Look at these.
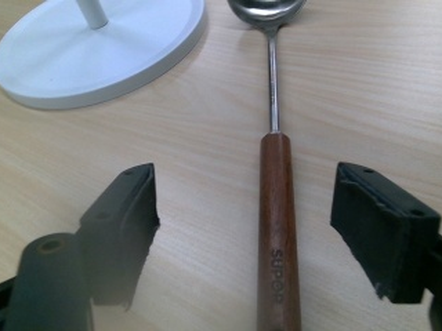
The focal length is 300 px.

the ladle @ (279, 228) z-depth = 14 cm
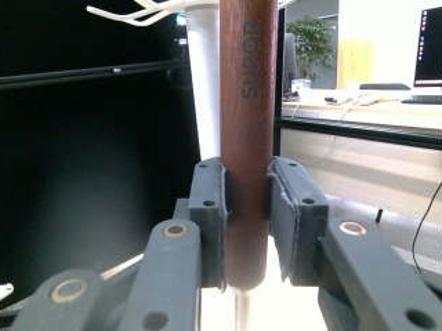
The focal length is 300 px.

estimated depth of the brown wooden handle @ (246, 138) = 9 cm
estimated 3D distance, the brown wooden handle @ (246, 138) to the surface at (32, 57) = 128 cm
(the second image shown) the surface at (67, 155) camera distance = 124 cm
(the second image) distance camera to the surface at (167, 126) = 155 cm
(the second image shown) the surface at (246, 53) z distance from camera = 8 cm
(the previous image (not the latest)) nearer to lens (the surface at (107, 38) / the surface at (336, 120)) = the surface at (336, 120)
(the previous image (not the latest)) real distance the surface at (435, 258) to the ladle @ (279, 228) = 7 cm
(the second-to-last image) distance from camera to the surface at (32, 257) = 6 cm
